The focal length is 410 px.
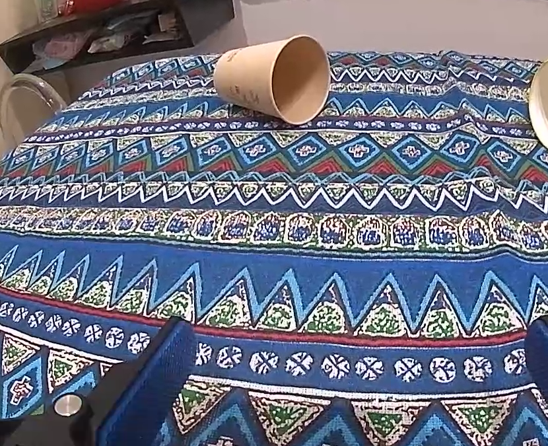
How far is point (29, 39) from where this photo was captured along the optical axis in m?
0.91

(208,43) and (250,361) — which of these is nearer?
(250,361)

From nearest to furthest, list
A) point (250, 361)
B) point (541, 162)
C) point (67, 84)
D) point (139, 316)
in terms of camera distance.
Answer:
1. point (250, 361)
2. point (139, 316)
3. point (541, 162)
4. point (67, 84)

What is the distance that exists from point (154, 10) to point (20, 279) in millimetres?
878

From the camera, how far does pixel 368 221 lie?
21.6 centimetres

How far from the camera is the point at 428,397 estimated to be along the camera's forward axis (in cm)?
13.5

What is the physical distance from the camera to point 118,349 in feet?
0.57

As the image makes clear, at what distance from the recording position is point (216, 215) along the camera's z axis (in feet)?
0.78

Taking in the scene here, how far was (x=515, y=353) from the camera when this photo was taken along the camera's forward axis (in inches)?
5.43

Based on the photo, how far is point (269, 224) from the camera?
22.4 cm

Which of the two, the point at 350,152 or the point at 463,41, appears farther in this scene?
the point at 463,41

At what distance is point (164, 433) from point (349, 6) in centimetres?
109.0

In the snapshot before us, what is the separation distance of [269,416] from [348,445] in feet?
0.10

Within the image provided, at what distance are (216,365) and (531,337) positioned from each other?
0.12 metres

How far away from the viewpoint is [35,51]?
97.0cm

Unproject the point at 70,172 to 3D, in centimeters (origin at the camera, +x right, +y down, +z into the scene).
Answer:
(-17.5, -3.9, 31.2)

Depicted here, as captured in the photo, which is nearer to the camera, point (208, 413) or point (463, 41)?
point (208, 413)

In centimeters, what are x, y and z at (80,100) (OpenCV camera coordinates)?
(-25.3, -14.8, 46.2)

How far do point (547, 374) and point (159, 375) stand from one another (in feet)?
0.33

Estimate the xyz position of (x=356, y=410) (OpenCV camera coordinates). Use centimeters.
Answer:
(2.8, 6.9, 13.7)

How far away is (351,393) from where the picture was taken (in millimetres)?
143

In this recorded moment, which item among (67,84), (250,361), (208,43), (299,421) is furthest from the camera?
(67,84)

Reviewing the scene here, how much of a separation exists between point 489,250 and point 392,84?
0.765 feet
